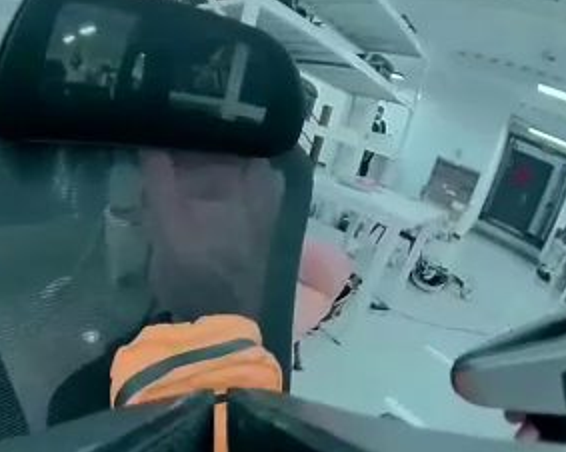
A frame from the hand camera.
distance from the surface at (453, 289) to the surface at (451, 311) ... 0.5 meters
the surface at (439, 167) camera depth ... 5.3 meters
farther from viewpoint the surface at (385, 143) vs the surface at (477, 165) ... the surface at (477, 165)
camera depth of the surface at (387, 177) ... 5.8 meters
the surface at (425, 179) camera depth ... 5.5 meters
the surface at (453, 289)-the surface at (451, 311) closer to camera ... the surface at (451, 311)
